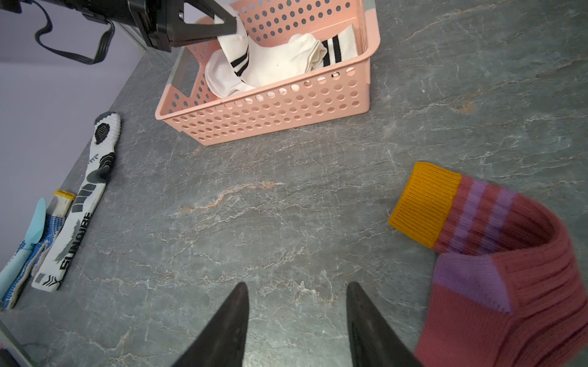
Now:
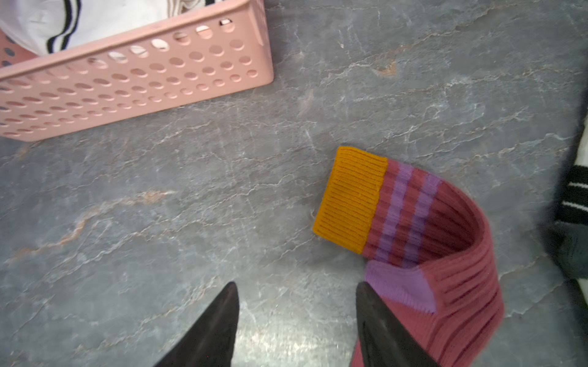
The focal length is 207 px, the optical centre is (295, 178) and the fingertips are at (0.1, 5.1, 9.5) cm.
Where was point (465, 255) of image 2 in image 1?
[538, 249]
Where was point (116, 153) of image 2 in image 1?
[250, 155]
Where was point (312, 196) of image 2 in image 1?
[389, 198]
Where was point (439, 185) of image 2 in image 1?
[515, 198]
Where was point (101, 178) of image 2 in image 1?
[238, 170]
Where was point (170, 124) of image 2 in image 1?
[287, 139]
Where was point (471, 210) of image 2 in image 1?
[547, 217]
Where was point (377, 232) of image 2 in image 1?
[449, 233]
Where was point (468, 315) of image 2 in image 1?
[550, 321]
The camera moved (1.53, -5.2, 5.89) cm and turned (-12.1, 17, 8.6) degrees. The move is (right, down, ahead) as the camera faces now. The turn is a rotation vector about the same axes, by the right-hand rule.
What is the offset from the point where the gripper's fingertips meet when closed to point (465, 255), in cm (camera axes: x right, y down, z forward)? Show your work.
Same point in image 1: (538, 249)
Lens distortion: small
Without the rotation = (538, 249) rotated by (12.1, -17, -8.6) degrees = (426, 169)
Shift in y = 169 - 255 = -86 px
Pixels from centre = 169 - 178 = -9 px
Depth = (focal length × move down - pixels from centre × move ahead) / shift = (207 × (-5.2) - (-9) × 5.89) / (-86) = (-1076.4 - (-53.01)) / (-86) = -1023.39 / (-86) = 11.9 cm
Right of the camera ≈ 9.8 cm
Down from the camera ≈ 4.2 cm
From the fingertips = (right, down, depth) - fingertips = (9.8, 4.2, 11.9) - (0.1, 5.1, 9.5) = (9.7, -0.9, 2.4) cm
Between the fingers? no
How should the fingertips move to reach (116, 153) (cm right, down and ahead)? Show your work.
Same point in image 1: (250, 155)
Lens distortion: small
Without the rotation = (250, 155) rotated by (12.1, -17, -8.6) degrees = (168, 116)
Shift in x = 168 - 116 = 52 px
Pixels from centre = 168 - 295 = -127 px
Depth = (focal length × move right - pixels from centre × move ahead) / shift = (207 × 1.53 - (-127) × 5.89) / 52 = (316.71 - (-748.03)) / 52 = 1064.74 / 52 = 20.5 cm
Right of the camera ≈ -17.8 cm
Down from the camera ≈ -2.3 cm
From the fingertips = (right, down, depth) - fingertips = (-17.8, -2.3, 20.5) - (0.1, 5.1, 9.5) = (-17.9, -7.4, 11.0) cm
Between the fingers? no
